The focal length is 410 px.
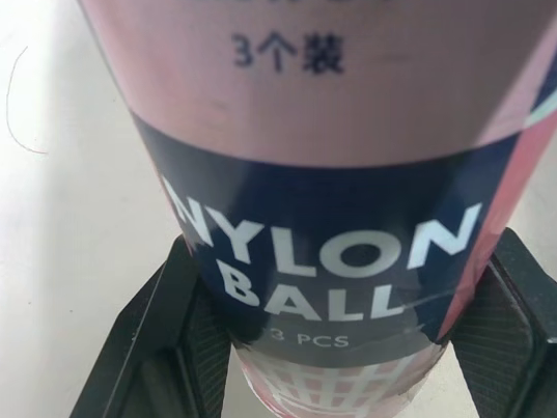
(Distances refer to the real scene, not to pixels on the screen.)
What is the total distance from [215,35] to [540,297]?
0.06 metres

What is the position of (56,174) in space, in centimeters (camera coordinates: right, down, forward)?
(-8.7, -1.3, 16.3)

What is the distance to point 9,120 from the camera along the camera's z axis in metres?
0.18

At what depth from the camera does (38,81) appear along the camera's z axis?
0.589 feet

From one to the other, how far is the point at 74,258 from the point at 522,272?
0.14 meters

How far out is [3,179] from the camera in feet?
0.55

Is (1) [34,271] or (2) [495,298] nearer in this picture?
(2) [495,298]

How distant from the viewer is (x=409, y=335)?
0.200ft

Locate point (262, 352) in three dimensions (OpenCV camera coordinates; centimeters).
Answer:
(-0.3, 2.4, 6.8)

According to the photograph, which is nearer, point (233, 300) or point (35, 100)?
point (233, 300)

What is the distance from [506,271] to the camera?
2.44 inches

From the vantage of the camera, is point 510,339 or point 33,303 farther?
point 33,303

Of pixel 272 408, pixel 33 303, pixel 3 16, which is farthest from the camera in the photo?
pixel 3 16

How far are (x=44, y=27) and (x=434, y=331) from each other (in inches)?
8.10

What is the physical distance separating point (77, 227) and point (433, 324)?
135 millimetres

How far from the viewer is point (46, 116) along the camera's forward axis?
0.569 feet

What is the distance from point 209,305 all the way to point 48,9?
186mm

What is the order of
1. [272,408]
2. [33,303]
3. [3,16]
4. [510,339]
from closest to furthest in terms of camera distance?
[510,339]
[272,408]
[33,303]
[3,16]

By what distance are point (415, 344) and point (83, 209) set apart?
5.27 inches

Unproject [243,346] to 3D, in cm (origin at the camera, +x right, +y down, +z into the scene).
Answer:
(-0.6, 2.4, 7.2)

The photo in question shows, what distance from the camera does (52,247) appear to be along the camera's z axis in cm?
15.3

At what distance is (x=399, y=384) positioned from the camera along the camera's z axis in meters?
0.07

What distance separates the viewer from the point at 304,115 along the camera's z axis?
0.04m
